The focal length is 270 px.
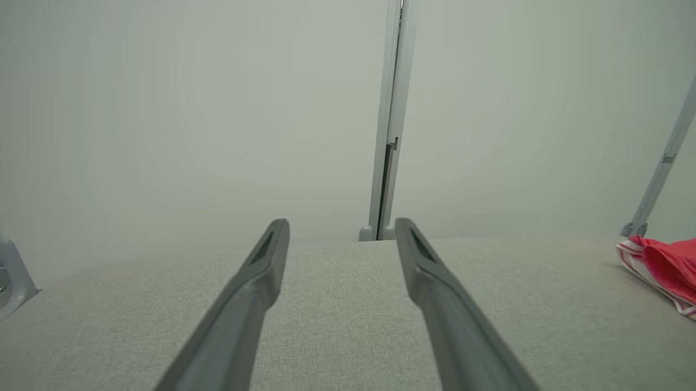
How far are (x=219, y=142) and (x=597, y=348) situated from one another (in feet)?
2.420

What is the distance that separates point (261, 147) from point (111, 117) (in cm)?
32.5

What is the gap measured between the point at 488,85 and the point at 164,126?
2.639ft

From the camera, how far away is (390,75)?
642 millimetres

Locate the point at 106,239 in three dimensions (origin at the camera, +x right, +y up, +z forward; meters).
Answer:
(-0.620, -0.080, 0.651)

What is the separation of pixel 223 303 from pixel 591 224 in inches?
48.81

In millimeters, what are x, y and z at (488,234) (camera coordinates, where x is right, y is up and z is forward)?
(458, -87, 857)

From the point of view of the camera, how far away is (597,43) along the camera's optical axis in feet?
2.260

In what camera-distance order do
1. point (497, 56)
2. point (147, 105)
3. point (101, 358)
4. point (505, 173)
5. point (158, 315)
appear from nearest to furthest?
point (101, 358)
point (158, 315)
point (147, 105)
point (497, 56)
point (505, 173)

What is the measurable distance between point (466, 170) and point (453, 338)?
783mm

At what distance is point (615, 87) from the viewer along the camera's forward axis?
744mm

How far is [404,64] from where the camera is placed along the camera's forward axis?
0.637m

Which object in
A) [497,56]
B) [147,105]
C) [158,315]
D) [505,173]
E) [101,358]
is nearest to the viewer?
[101,358]

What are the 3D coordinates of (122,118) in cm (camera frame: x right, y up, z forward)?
(-49.9, 19.9, 56.1)

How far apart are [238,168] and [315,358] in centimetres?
53.8

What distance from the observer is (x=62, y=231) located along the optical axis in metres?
0.621

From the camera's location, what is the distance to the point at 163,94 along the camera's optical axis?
22.15 inches

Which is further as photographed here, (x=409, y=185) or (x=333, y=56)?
(x=409, y=185)

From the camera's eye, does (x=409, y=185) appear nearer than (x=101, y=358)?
No

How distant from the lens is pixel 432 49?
0.635 m

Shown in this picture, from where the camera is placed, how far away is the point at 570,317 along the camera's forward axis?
29.9cm

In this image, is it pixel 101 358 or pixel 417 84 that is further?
pixel 417 84

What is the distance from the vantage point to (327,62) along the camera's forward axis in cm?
60.7
